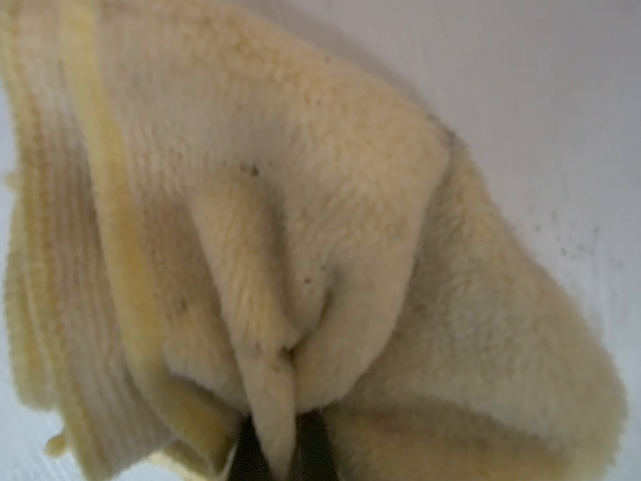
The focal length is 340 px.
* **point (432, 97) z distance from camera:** 79 mm
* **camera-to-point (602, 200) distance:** 90 mm
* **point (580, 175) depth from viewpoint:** 88 mm
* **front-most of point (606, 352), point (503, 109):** Point (503, 109)
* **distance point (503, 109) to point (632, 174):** 34 mm
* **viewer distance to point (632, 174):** 89 mm
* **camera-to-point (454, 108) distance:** 80 mm
